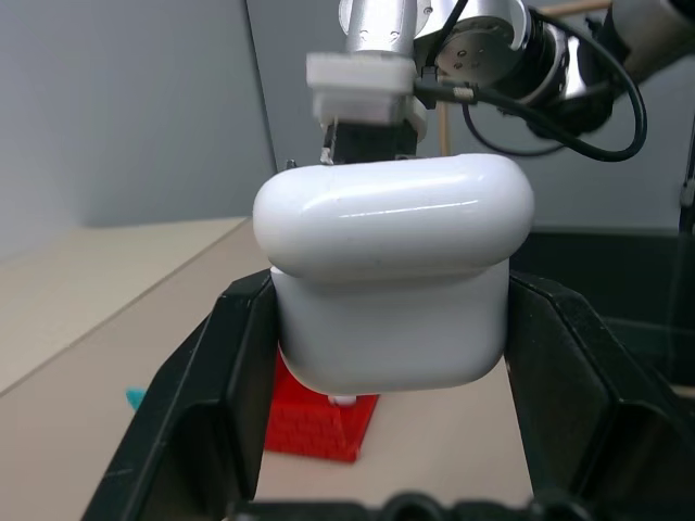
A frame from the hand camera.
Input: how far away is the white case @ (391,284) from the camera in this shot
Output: 8.2 cm
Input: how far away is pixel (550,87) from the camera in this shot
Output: 30.1 cm
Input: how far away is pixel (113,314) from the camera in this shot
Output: 42.4 cm
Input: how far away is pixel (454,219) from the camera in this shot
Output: 7.2 cm
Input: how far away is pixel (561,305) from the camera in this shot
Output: 7.2 cm
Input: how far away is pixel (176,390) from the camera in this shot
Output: 6.1 cm
